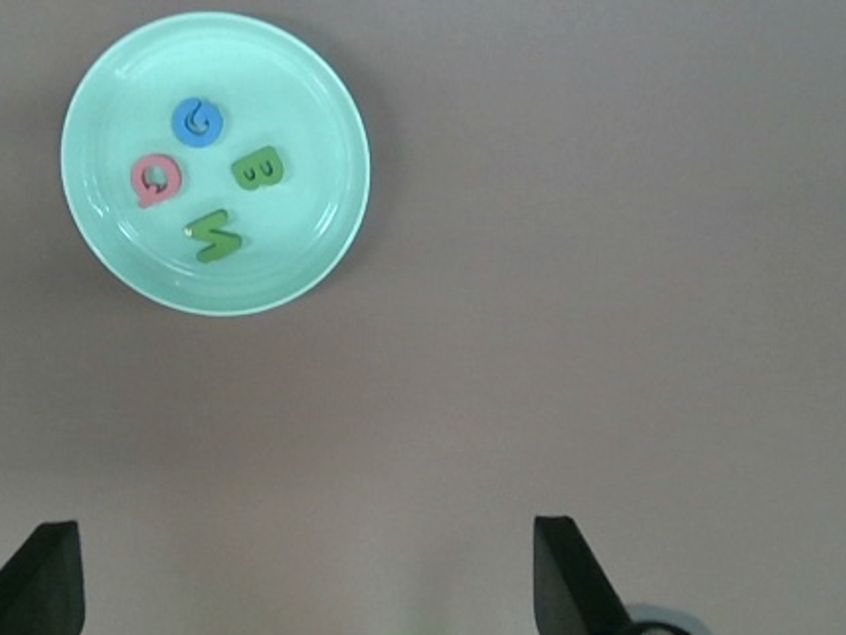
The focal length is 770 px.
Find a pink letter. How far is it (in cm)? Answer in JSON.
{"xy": [157, 179], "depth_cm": 51.3}
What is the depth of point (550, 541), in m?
0.136
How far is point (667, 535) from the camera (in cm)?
62.0
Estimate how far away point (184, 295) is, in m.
0.526
